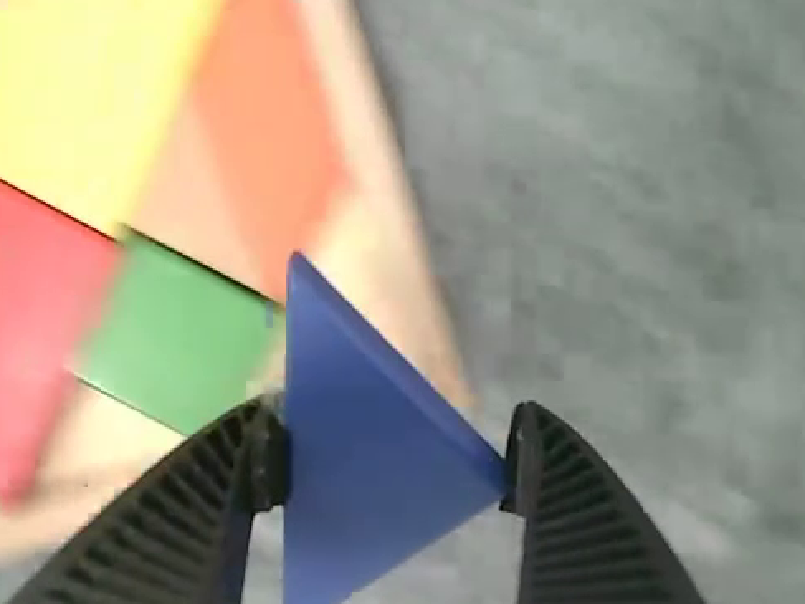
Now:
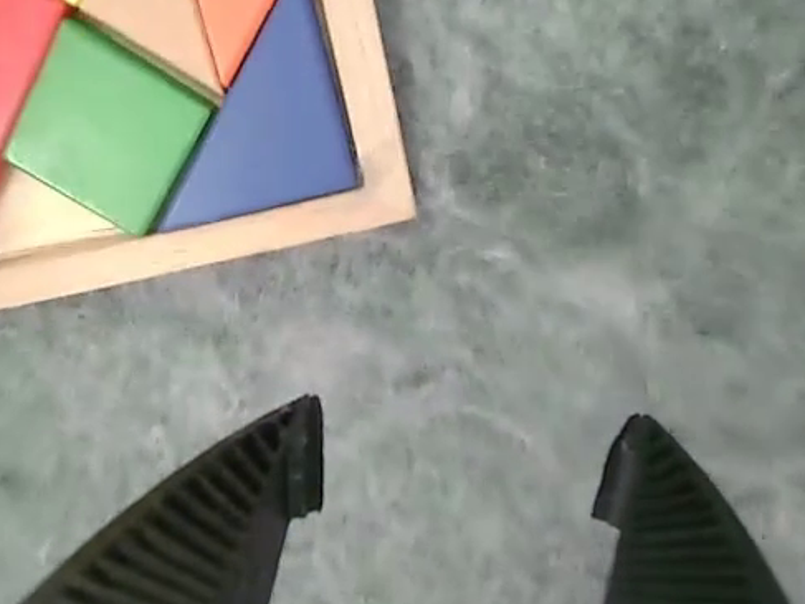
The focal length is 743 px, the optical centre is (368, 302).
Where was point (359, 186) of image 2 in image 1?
hidden
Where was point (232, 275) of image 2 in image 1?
hidden
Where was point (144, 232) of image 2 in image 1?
hidden
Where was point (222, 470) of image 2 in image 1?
on the gripper
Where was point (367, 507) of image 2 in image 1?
out of view
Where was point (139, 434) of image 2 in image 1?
out of view
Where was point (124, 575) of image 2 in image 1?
on the gripper
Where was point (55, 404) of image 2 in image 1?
out of view
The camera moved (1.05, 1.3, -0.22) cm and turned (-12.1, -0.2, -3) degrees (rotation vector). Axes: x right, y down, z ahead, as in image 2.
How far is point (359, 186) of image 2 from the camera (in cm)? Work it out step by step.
In image 1: hidden, so can't triangulate
Estimated depth ≈ 17.3 cm
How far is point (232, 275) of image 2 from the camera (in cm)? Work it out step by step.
In image 1: hidden, so can't triangulate
Estimated depth ≈ 19.1 cm
